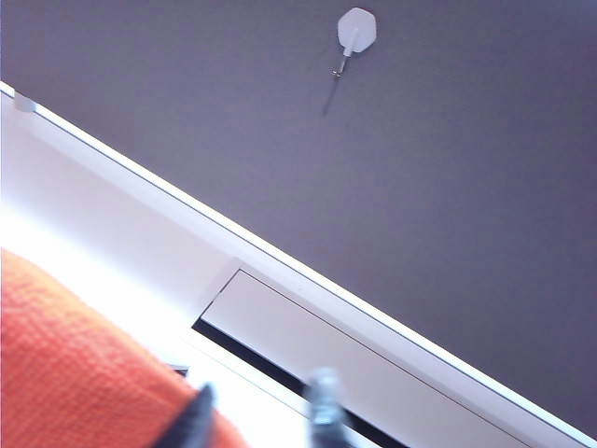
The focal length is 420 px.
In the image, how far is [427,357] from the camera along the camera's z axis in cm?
46.1

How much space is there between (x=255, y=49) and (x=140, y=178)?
0.217 metres

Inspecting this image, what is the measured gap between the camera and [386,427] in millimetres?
376

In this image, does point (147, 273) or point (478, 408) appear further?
point (478, 408)

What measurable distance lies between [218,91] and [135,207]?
156 mm

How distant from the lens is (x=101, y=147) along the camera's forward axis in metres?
0.501

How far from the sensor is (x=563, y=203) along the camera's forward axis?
1.115 feet

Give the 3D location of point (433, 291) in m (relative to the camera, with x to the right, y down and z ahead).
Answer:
(0.128, 0.068, 0.420)

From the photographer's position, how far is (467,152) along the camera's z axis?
0.346 metres

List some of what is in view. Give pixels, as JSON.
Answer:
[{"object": "cloth", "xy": [74, 364]}]

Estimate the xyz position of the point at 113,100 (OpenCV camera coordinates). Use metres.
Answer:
(-0.197, -0.126, 0.441)

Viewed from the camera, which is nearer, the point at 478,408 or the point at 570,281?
the point at 570,281

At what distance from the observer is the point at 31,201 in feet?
1.318

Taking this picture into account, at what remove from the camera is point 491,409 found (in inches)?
17.40

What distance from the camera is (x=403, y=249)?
40.9 cm

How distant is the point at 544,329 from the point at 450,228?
0.134m

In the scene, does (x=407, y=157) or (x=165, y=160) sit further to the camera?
(x=165, y=160)

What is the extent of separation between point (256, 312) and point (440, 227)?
191 millimetres
